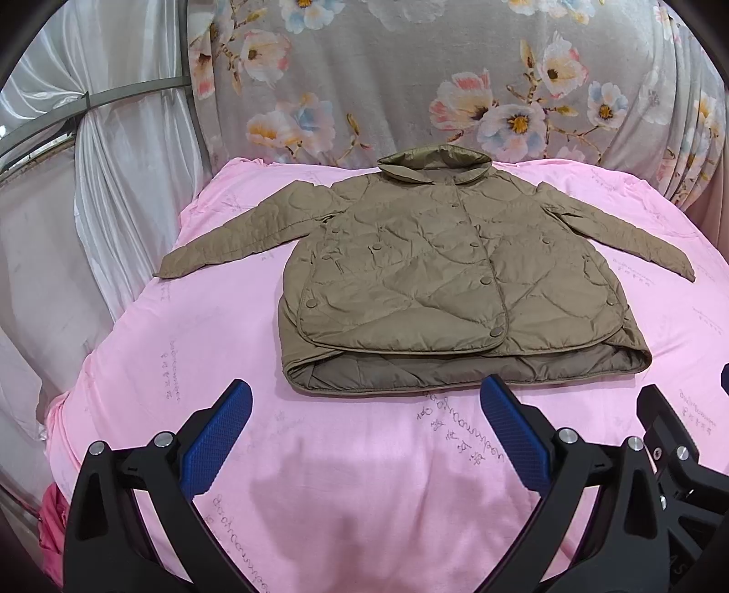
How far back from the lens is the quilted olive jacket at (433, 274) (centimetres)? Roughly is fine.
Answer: 35
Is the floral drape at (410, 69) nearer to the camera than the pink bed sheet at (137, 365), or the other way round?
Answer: pink bed sheet
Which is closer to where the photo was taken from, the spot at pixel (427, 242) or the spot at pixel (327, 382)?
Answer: spot at pixel (327, 382)
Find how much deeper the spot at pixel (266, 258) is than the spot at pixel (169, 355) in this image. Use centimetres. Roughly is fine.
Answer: 16
